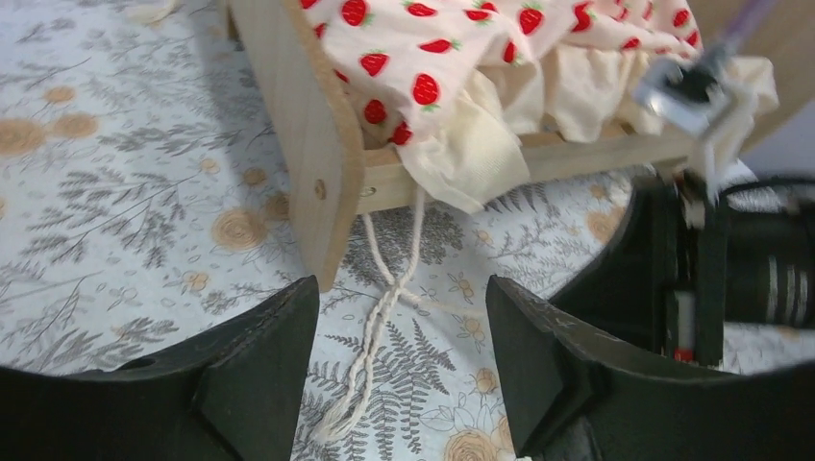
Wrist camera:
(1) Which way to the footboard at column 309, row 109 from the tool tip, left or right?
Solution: left
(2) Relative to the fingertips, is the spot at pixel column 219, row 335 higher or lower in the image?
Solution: lower
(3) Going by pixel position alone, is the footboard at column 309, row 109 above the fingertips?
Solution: yes
